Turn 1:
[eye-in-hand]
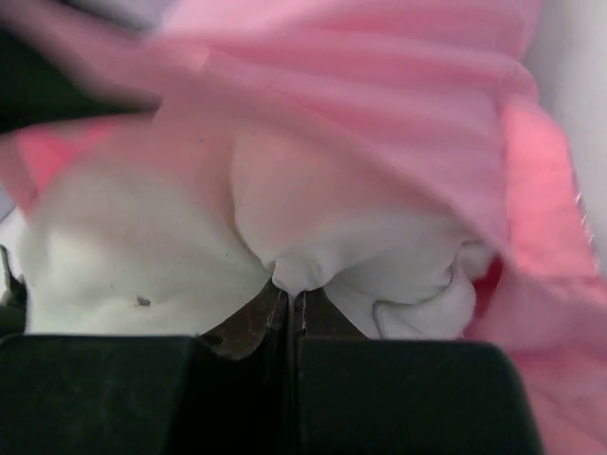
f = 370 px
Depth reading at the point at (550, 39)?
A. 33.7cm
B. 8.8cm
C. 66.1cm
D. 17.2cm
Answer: A
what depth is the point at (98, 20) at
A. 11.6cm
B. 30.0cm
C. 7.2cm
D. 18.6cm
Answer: C
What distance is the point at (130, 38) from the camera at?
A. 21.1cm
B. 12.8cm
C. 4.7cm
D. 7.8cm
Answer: D
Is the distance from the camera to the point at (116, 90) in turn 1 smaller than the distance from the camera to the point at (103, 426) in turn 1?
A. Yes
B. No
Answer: B
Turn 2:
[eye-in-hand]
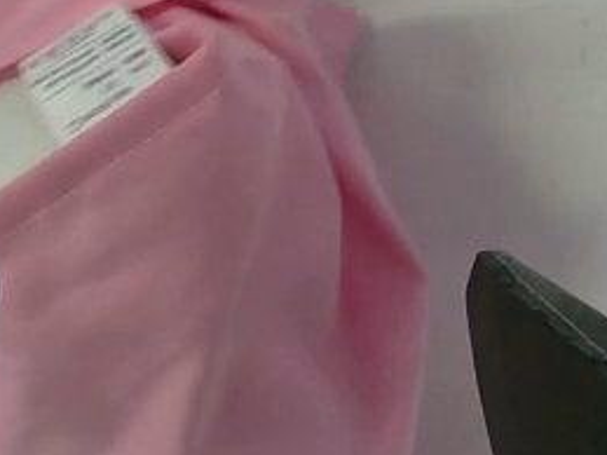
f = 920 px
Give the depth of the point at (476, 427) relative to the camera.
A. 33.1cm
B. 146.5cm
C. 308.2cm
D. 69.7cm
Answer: A
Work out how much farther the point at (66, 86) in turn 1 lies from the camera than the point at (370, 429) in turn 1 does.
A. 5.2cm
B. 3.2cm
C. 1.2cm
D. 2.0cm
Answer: A
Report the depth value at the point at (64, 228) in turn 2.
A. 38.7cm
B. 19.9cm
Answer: B
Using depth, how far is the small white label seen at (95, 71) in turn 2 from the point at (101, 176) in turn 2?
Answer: 2.7cm
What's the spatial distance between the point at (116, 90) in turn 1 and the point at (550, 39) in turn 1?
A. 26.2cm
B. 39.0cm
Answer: B
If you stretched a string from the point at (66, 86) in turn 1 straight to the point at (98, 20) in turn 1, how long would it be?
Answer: 1.8cm
